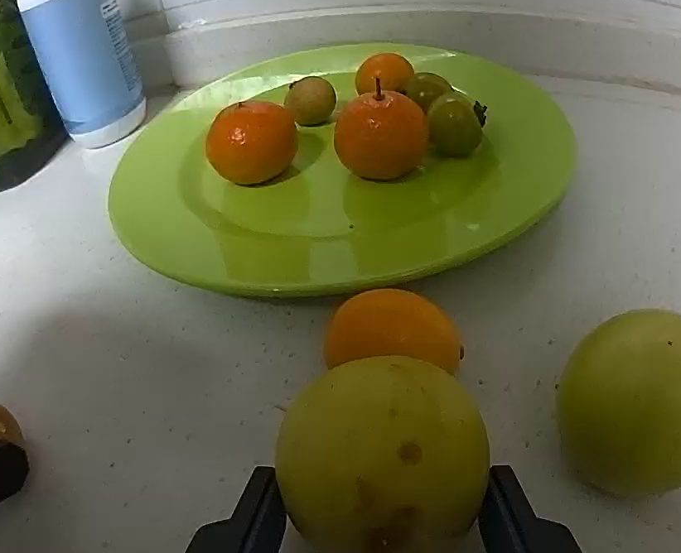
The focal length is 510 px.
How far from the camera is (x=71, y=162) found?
0.31 m

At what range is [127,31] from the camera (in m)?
0.34

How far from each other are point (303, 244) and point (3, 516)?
0.493ft

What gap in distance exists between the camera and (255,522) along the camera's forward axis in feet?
0.30

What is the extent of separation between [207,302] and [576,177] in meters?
0.17

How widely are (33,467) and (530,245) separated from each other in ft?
0.67

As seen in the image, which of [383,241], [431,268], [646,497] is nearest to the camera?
[646,497]

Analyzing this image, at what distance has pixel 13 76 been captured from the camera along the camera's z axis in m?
0.27

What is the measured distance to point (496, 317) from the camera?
6.65 inches

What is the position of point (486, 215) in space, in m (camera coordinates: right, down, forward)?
(0.053, -0.023, 0.182)

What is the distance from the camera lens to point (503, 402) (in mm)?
145

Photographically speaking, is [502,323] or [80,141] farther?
[80,141]

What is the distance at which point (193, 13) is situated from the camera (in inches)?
12.95

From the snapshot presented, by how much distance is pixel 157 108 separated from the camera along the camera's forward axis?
33.9cm

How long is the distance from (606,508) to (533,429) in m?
0.03

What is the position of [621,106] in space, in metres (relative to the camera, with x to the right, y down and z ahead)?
(0.172, -0.113, 0.274)

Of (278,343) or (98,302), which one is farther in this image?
(98,302)
